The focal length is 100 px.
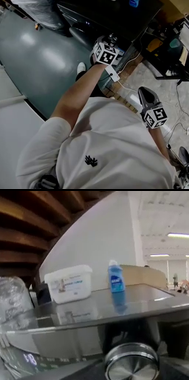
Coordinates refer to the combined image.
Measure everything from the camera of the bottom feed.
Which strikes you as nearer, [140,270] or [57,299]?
[57,299]

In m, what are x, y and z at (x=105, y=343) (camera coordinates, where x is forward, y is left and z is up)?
(0.098, -0.009, -0.064)

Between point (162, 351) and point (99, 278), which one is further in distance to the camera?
point (99, 278)

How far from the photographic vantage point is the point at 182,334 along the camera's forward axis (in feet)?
0.233

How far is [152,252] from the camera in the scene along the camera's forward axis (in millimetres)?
3717

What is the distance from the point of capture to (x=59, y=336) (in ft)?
0.385

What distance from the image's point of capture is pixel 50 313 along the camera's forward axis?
185 millimetres

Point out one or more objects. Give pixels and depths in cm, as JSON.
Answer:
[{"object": "white tub", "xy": [69, 283], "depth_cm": 34.5}, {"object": "round metal dial", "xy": [132, 365], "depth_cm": 6.9}, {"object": "washing machine", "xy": [180, 326], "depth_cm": 7.3}, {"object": "blue bottle", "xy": [115, 279], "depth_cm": 34.1}]

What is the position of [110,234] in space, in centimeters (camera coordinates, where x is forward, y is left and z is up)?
(155.4, -20.6, 81.4)

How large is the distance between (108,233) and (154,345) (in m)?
1.737

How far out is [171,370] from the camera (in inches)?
1.45

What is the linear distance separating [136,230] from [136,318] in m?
2.091

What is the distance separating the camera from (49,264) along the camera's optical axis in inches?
72.62

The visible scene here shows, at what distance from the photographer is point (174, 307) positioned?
82mm

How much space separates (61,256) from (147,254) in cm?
355.5

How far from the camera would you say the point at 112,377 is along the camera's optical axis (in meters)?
0.075

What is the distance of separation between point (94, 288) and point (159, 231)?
3.192 meters

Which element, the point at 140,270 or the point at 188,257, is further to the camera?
the point at 188,257
